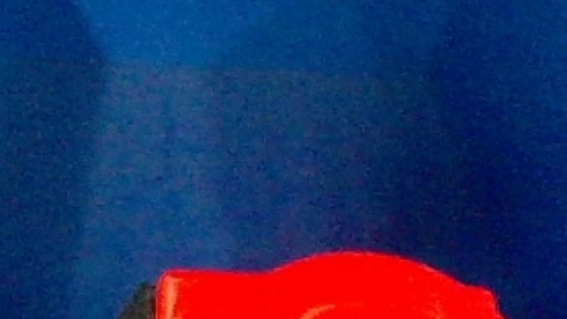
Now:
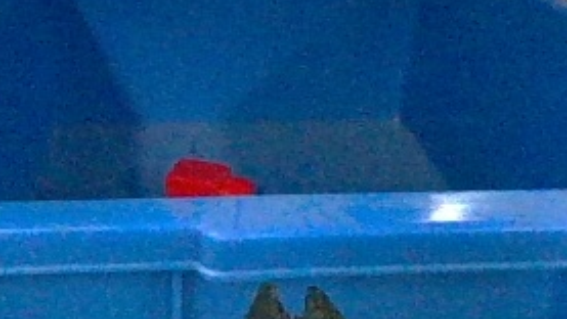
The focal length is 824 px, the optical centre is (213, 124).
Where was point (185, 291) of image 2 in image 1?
out of view
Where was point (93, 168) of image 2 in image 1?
[37, 135]
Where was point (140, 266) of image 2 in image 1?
out of view
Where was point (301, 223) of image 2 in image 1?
out of view
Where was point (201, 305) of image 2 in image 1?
out of view
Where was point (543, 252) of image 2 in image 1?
out of view
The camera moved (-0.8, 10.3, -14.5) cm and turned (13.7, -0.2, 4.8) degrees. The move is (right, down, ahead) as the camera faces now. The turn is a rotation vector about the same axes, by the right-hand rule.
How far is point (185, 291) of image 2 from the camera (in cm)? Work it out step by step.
Same point in image 1: out of view, so can't triangulate
Depth ≈ 24.3 cm
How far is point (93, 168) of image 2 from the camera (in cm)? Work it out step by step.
Same point in image 1: (37, 135)
Lens distortion: small
Without the rotation = (37, 135) rotated by (-13.7, 0.2, -4.8) degrees = (44, 352)
Parallax in y = 352 − 168 = 184 px
Pixels from centre = 352 − 124 = 228 px
Depth = (focal length × move down − pixels from centre × move ahead) / parallax = (824 × 10.3 − 228 × (-14.5)) / 184 = (8487.2 − (-3306)) / 184 = 11793.2 / 184 = 64.1 cm
